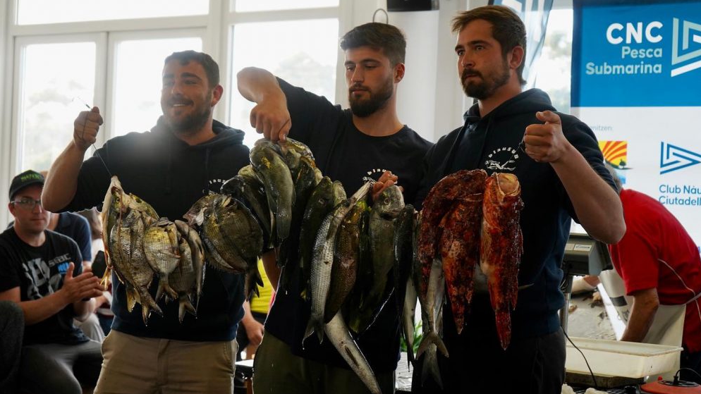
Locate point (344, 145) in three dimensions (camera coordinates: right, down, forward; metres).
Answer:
(-0.02, -0.18, 2.61)

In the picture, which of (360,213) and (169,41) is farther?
(169,41)

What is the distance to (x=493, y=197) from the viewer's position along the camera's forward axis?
1757 mm

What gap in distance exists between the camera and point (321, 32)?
6797mm

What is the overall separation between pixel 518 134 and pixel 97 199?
165 cm

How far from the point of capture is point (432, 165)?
7.82 ft

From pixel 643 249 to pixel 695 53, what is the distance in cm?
204

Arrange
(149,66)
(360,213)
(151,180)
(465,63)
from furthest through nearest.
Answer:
(149,66)
(151,180)
(465,63)
(360,213)

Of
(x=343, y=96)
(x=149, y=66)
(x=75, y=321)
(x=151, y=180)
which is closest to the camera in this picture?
(x=151, y=180)

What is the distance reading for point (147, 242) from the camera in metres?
1.99

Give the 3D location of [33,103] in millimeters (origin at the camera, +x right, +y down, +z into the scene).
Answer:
(-3401, -999, 8035)

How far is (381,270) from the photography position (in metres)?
1.99

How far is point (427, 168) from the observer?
2.45 m

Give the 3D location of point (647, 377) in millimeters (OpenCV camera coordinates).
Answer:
(1201, 730, 3024)

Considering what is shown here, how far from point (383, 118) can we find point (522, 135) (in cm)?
62

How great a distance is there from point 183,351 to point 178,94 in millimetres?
995

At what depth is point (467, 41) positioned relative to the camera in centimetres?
231

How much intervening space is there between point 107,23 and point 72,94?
0.93m

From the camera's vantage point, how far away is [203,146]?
2911 mm

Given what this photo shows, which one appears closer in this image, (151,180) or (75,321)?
(151,180)

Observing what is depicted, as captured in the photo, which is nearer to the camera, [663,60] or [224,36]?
[663,60]

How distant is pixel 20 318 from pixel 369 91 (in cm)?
251

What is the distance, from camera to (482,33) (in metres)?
2.30
